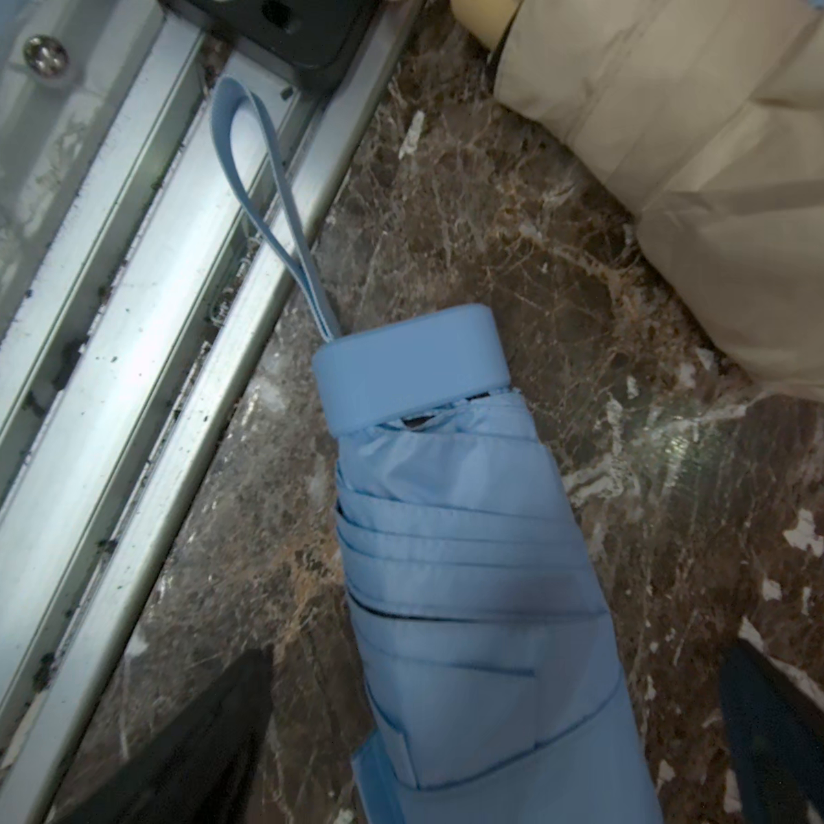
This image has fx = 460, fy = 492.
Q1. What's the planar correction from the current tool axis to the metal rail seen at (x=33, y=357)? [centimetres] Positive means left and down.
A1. [13.1, -4.3]

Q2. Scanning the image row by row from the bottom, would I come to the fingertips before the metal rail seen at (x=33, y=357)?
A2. yes

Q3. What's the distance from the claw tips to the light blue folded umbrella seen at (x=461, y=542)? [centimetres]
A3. 3.4

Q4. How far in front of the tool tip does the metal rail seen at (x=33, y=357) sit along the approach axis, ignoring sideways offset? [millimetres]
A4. 61

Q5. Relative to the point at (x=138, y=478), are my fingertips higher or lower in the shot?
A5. lower

